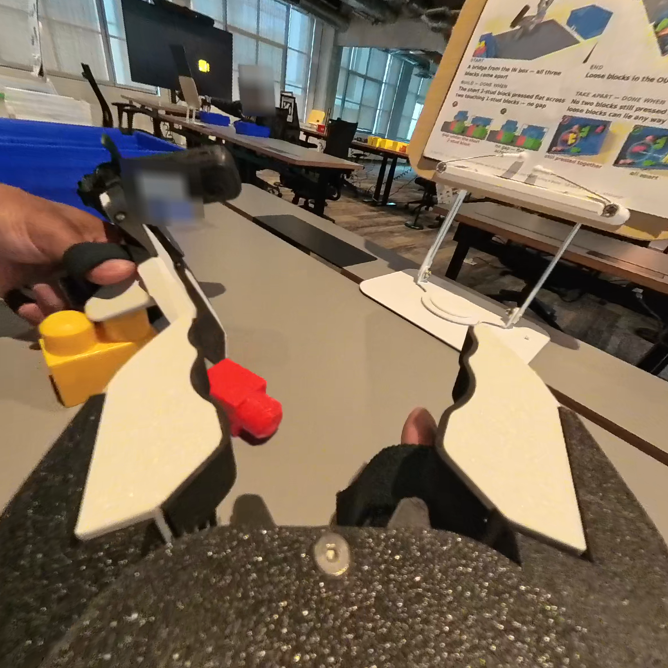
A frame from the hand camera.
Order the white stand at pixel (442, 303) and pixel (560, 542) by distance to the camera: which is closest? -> Pixel (560, 542)
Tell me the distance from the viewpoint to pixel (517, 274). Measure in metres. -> 2.033 metres
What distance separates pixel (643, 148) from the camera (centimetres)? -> 30.7 centimetres
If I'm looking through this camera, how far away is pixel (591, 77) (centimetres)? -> 32.6 centimetres
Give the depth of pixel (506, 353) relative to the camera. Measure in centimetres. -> 10.0 centimetres
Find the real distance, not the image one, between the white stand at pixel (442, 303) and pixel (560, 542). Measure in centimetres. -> 39.2 centimetres
